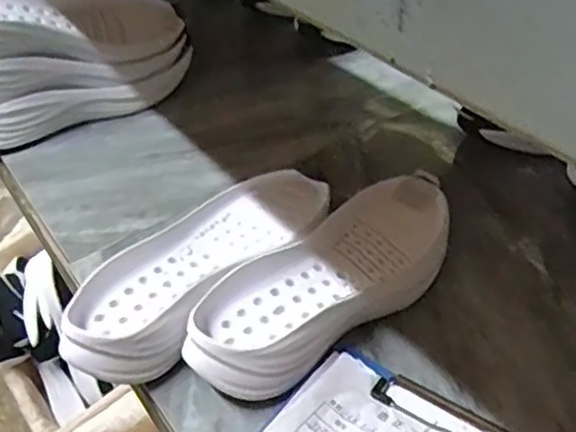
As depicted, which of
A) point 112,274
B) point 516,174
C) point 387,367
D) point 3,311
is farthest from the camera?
point 3,311

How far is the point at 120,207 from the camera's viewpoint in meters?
0.682

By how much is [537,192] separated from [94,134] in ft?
1.620

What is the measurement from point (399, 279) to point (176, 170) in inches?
11.73

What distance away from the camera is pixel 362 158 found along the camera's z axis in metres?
0.704

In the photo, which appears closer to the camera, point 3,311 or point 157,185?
point 157,185

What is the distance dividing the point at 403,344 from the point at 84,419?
2.180 ft

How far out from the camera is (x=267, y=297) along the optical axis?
0.525 metres

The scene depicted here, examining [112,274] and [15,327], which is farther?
[15,327]

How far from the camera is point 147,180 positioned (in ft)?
2.316

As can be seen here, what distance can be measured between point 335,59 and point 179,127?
0.251 m

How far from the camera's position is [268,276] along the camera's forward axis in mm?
535

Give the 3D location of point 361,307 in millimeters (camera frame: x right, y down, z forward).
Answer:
(54, 66, 502)

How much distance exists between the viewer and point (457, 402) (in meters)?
0.466

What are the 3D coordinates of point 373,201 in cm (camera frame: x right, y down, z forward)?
(7.4, -1.3, 59.5)

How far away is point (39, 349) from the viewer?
114.5 centimetres

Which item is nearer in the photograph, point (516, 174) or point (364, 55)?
point (516, 174)

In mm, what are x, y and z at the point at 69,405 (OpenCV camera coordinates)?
(-355, 307, 1131)

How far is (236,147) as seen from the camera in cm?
72.9

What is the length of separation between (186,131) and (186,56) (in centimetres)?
14.6

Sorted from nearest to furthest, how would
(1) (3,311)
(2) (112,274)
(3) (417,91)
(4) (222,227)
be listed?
(2) (112,274)
(4) (222,227)
(3) (417,91)
(1) (3,311)

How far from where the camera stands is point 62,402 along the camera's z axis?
1130mm

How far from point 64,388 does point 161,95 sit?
55.7 cm
